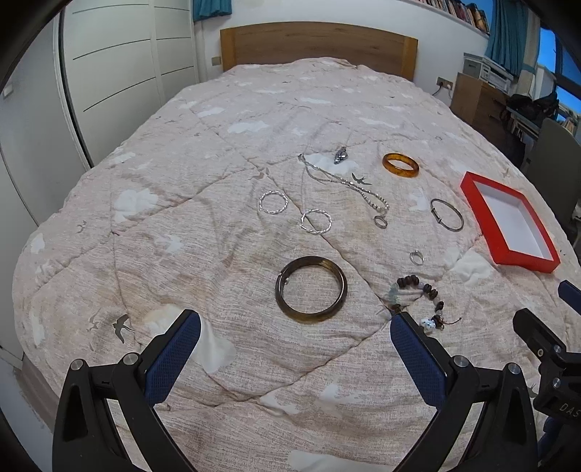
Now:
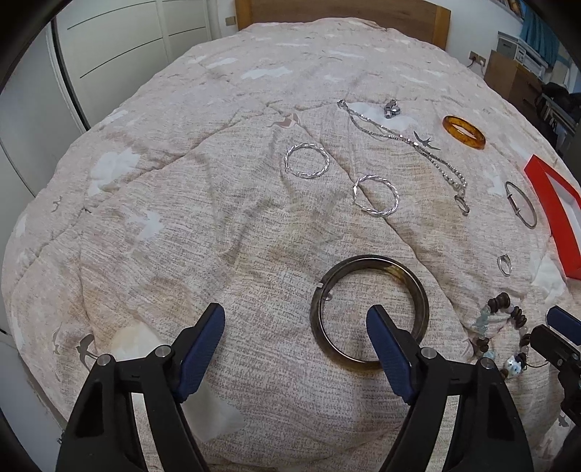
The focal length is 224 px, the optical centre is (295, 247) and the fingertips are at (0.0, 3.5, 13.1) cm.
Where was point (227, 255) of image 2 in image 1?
[225, 260]
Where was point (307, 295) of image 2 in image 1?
[273, 280]
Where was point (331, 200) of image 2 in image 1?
[287, 226]
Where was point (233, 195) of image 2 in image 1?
[228, 225]
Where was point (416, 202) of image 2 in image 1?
[342, 223]
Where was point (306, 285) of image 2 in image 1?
[272, 276]
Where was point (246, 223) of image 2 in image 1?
[236, 242]
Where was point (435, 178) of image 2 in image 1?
[358, 206]
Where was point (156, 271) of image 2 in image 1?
[181, 271]
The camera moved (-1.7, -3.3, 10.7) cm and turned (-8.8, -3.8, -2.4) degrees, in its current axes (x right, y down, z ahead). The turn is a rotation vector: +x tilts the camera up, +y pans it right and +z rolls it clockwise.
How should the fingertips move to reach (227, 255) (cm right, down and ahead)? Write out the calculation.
In image 1: (225, 260)
Lens distortion: small
Corrected for the turn = (225, 260) rotated by (8.8, 3.8, 2.4) degrees = (241, 223)
Shift in y = 223 - 255 = -32 px
Pixels from centre = 223 - 247 = -24 px
Depth = (focal length * move down - pixels from centre * move ahead) / shift = (224 * (-3.3) - (-24) * 10.7) / (-32) = (-739.2 - (-256.8)) / (-32) = -482.4 / (-32) = 15.1 cm
Right of the camera = (x - centre x) * depth / focal length = (227 - 295) * 15.1 / 224 = -4.6 cm
Down from the camera = (y - centre y) * depth / focal length = (255 - 247) * 15.1 / 224 = 0.5 cm
From the fingertips = (right, down, depth) - fingertips = (-4.6, 0.5, 15.1) - (0.0, 3.5, 13.1) = (-4.6, -3.0, 2.0) cm
Would the fingertips close on that exact spot? no
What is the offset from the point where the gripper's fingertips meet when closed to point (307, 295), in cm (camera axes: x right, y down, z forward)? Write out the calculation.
In image 1: (273, 280)
Lens distortion: small
Corrected for the turn = (273, 280) rotated by (8.8, 3.8, 2.4) degrees = (287, 245)
Shift in y = 245 - 295 = -50 px
Pixels from centre = 245 - 247 = -2 px
Depth = (focal length * move down - pixels from centre * move ahead) / shift = (224 * (-3.3) - (-2) * 10.7) / (-50) = (-739.2 - (-21.4)) / (-50) = -717.8 / (-50) = 14.4 cm
Right of the camera = (x - centre x) * depth / focal length = (307 - 295) * 14.4 / 224 = 0.8 cm
Down from the camera = (y - centre y) * depth / focal length = (295 - 247) * 14.4 / 224 = 3.1 cm
From the fingertips = (right, down, depth) - fingertips = (0.8, 3.1, 14.4) - (0.0, 3.5, 13.1) = (0.8, -0.4, 1.3) cm
Would the fingertips close on that exact spot? maybe
